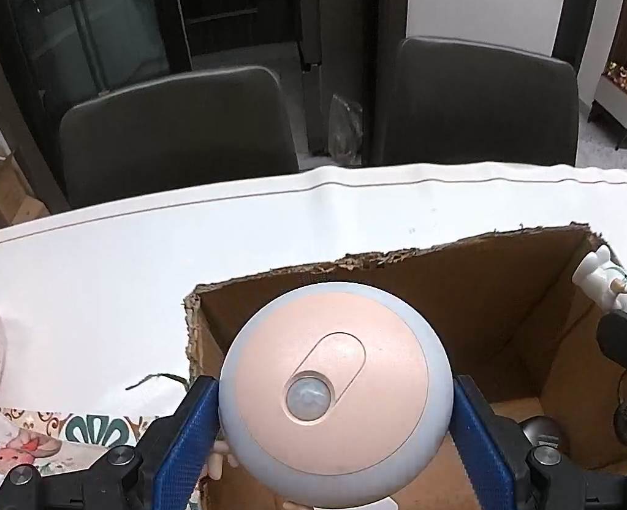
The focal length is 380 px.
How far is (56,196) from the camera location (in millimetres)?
1444

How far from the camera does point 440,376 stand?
95 millimetres

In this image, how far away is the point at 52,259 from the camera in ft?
1.356

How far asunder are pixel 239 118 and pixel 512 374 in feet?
1.459

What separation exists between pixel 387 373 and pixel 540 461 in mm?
44

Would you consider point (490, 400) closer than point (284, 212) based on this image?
Yes

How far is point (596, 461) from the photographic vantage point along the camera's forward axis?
0.580ft

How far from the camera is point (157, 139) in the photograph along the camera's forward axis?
492 millimetres

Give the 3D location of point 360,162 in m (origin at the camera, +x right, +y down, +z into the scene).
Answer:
(0.207, -0.417, 1.645)

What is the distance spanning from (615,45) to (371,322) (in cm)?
286.4

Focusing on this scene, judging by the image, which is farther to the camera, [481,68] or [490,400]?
[481,68]

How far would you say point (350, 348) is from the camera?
0.309ft

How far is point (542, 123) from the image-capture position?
0.580m

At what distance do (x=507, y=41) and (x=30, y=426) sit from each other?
1.554 meters

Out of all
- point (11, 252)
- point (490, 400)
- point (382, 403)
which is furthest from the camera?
point (11, 252)

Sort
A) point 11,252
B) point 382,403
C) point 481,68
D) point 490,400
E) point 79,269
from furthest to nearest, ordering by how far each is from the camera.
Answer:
point 481,68 → point 11,252 → point 79,269 → point 490,400 → point 382,403

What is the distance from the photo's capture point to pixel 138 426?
0.893 ft

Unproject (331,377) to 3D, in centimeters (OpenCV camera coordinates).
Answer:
(0.4, 3.0, 9.0)

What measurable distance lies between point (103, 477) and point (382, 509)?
192mm

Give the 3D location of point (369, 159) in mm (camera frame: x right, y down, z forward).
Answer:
(242, -426, 1618)

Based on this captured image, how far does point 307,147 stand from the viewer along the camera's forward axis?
1761 millimetres

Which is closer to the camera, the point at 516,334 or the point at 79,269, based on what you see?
the point at 516,334

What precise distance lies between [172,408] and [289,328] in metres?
0.240
